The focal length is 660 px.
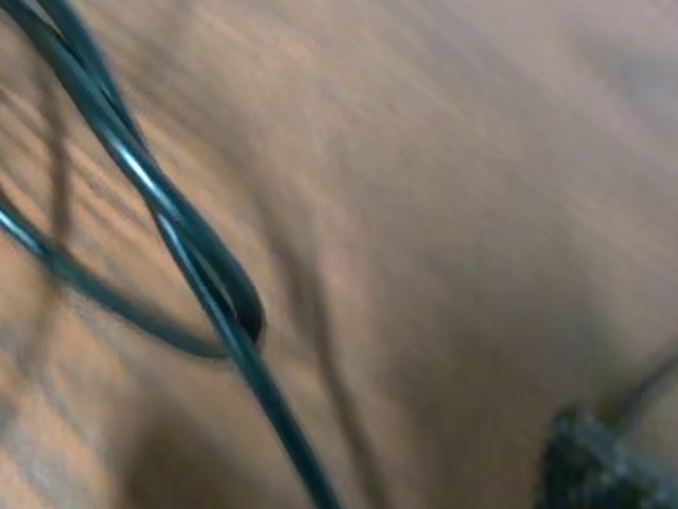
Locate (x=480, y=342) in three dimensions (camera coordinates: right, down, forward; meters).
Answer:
(0.037, 0.024, 0.184)

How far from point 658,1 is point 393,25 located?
119mm

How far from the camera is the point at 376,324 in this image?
0.581 ft

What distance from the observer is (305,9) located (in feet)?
0.725

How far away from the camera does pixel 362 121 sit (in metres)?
0.206

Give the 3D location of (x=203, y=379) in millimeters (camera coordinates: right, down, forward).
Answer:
(-33, 30, 156)

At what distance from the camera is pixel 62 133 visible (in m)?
0.173

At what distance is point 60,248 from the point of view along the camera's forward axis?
0.159 m

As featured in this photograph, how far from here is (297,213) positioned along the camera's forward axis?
0.184m

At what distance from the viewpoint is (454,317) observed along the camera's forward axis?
0.607ft

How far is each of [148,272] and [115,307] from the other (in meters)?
0.012

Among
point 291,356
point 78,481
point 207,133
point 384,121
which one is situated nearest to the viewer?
point 78,481

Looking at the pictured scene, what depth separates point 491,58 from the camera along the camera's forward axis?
0.774 ft

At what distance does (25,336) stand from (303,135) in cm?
9.7

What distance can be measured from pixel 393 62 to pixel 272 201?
0.071 meters

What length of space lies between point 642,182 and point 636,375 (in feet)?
0.225

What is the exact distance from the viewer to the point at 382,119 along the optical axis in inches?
8.23

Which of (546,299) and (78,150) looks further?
(546,299)

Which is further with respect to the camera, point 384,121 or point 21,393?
point 384,121

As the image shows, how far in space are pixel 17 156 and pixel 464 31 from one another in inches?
6.12

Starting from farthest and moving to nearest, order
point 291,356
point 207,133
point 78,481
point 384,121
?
point 384,121
point 207,133
point 291,356
point 78,481

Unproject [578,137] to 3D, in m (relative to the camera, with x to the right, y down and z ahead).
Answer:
(0.078, -0.038, 0.231)
